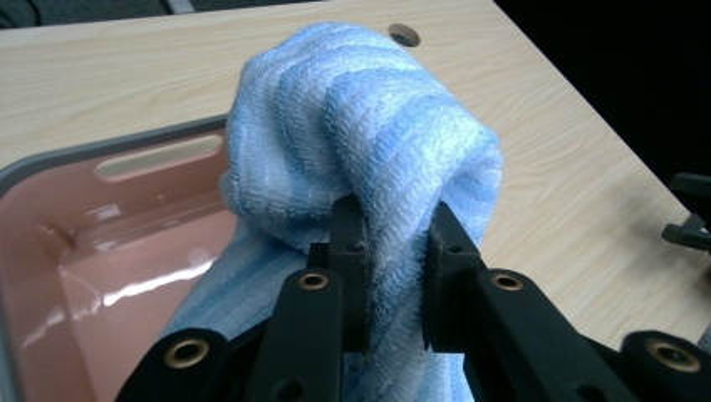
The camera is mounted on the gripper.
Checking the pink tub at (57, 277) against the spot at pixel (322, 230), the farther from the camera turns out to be the pink tub at (57, 277).
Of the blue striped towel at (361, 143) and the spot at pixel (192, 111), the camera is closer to the blue striped towel at (361, 143).
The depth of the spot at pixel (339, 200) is four inches.
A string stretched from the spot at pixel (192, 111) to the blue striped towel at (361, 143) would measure twelve inches.
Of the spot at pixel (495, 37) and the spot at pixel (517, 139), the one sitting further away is the spot at pixel (495, 37).
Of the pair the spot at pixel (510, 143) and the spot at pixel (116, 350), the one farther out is the spot at pixel (510, 143).
